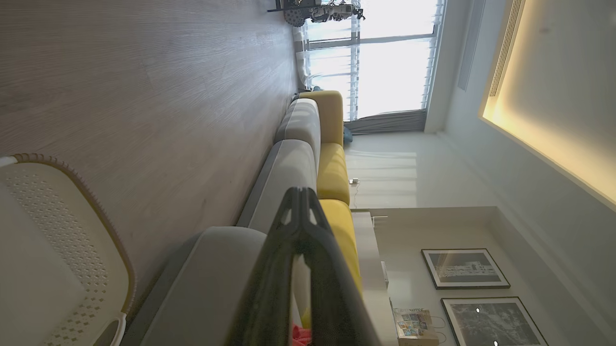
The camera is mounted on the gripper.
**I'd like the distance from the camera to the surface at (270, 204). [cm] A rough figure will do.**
117 cm

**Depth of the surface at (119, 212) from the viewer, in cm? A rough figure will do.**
54 cm

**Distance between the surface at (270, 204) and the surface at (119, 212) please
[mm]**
688 mm

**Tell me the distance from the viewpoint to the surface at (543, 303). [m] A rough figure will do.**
1.89 m

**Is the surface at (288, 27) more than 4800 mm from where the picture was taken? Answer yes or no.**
no

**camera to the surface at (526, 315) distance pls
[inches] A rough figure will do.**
72 in

